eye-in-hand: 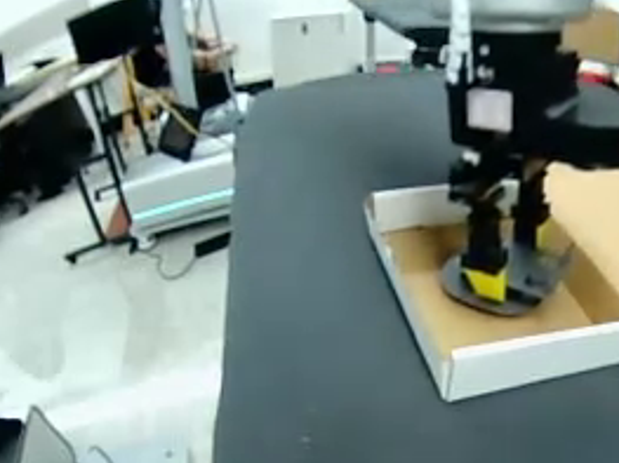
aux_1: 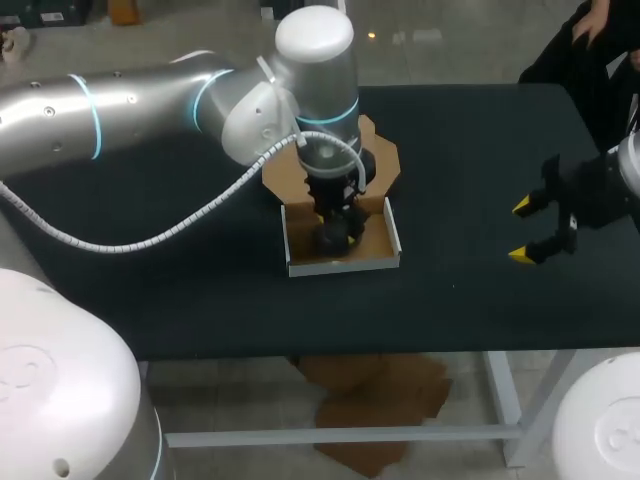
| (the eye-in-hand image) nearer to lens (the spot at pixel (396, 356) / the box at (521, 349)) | box at (521, 349) |
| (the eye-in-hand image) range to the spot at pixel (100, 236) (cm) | 205.1 |
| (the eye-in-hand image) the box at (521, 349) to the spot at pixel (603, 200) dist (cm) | 19.0 |
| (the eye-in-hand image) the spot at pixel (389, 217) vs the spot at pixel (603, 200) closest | spot at pixel (603, 200) |
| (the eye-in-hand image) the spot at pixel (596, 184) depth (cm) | 39.1 |
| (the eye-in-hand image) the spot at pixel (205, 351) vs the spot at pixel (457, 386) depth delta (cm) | 116.2 |
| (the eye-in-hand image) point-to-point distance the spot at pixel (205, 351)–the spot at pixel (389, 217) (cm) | 113.0 |
